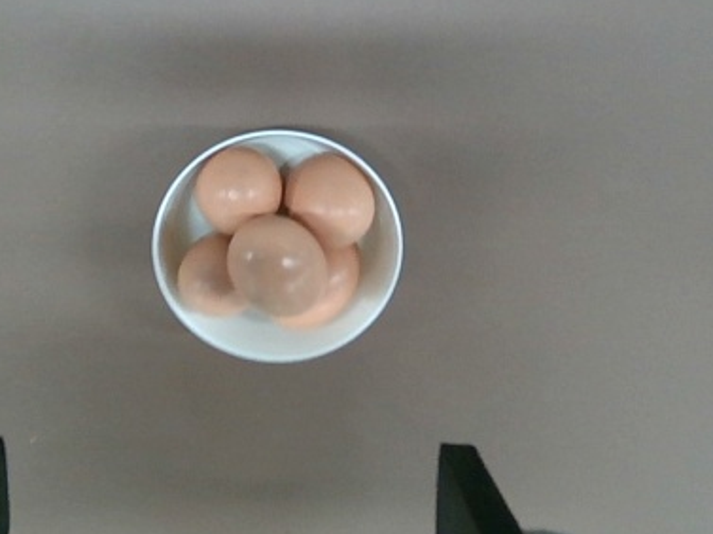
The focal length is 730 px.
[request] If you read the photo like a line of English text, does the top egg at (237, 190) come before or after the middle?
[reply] Before
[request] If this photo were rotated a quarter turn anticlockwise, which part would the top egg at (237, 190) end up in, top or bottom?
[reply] Bottom
